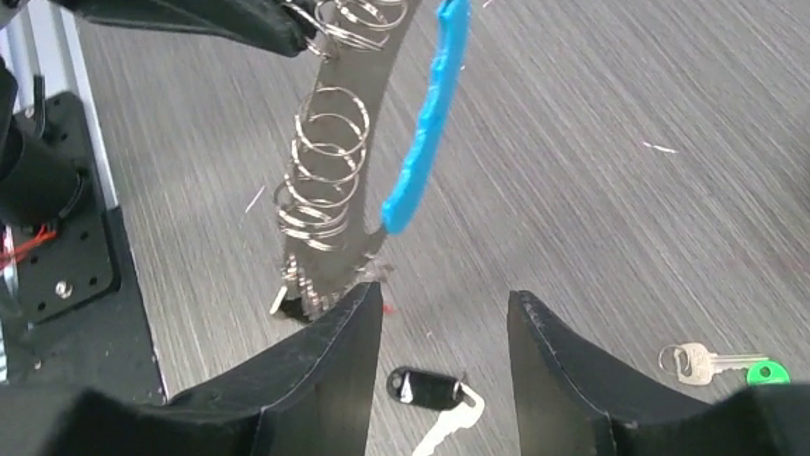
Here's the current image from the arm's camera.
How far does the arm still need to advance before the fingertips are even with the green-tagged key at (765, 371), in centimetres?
6.0 centimetres.
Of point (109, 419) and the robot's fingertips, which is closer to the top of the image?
The robot's fingertips are closer to the top edge than point (109, 419).
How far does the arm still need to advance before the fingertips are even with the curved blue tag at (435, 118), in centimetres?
12.3 centimetres.
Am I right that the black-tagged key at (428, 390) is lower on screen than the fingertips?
Yes.
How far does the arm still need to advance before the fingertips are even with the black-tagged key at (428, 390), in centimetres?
6.0 centimetres.
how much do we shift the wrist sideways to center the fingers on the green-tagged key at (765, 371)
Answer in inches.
My estimate is 7.2 inches right.
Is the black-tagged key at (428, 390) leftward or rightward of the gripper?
left
